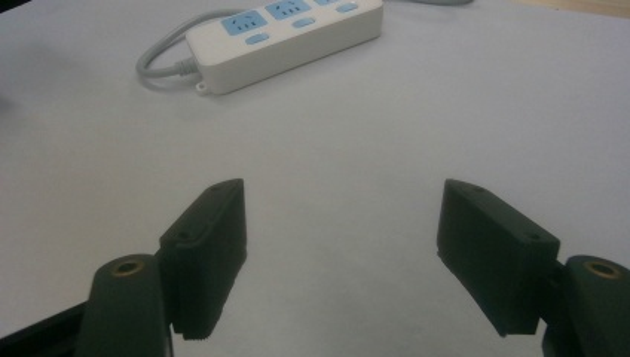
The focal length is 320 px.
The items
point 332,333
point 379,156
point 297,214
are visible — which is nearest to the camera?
point 332,333

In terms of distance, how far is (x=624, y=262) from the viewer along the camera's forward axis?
15.7 centimetres

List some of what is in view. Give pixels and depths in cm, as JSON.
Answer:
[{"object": "strip", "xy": [287, 34], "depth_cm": 26.2}]

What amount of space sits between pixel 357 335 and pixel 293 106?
0.17 meters

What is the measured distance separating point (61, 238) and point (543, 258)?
23.9cm

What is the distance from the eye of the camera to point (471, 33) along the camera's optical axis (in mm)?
291

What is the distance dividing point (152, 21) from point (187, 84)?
150 millimetres

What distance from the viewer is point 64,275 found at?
0.18 meters

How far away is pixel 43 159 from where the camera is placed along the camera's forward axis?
240 mm

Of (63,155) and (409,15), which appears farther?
(409,15)

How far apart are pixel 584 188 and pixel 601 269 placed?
15.6 cm

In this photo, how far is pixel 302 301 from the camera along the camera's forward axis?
0.522 ft

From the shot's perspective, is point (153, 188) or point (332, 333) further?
point (153, 188)

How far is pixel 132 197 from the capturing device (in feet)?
0.69

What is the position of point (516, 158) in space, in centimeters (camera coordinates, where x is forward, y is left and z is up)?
(20.0, -12.6, 1.2)

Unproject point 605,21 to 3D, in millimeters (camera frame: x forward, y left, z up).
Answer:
(283, -256, 138)

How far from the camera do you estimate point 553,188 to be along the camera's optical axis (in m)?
0.18

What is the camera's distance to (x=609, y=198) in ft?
0.58
